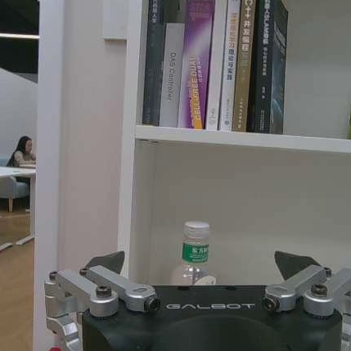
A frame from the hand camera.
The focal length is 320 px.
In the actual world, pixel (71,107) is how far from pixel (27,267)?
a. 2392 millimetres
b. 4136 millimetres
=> a
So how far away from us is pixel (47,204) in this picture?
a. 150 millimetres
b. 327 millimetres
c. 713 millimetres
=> c
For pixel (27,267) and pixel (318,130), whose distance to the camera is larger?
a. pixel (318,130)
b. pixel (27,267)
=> b
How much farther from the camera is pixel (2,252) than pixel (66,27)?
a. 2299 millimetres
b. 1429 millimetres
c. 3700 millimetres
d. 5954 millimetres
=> a
